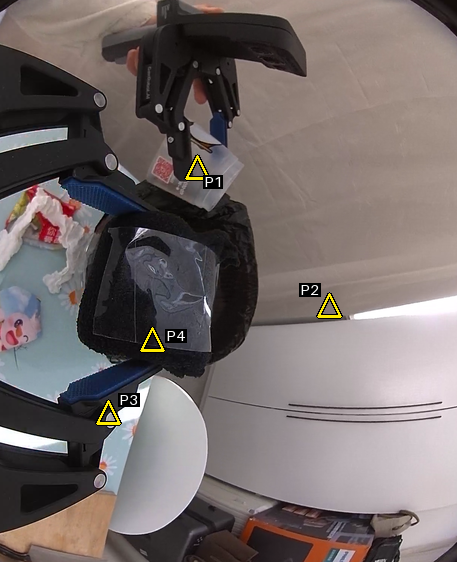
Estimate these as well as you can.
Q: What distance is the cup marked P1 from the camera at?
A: roughly 17.8 centimeters
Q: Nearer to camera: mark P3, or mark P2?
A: mark P3
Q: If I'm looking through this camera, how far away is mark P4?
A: roughly 8.7 centimeters
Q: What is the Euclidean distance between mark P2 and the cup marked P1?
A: roughly 107.6 centimeters
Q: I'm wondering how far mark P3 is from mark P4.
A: roughly 3.4 centimeters
